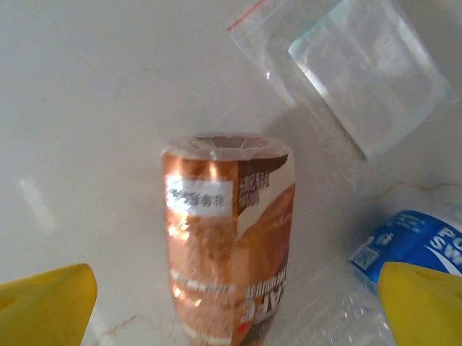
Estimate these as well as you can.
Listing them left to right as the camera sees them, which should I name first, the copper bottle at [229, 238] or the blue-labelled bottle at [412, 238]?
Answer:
the copper bottle
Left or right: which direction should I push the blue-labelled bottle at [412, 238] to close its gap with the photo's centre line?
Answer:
left
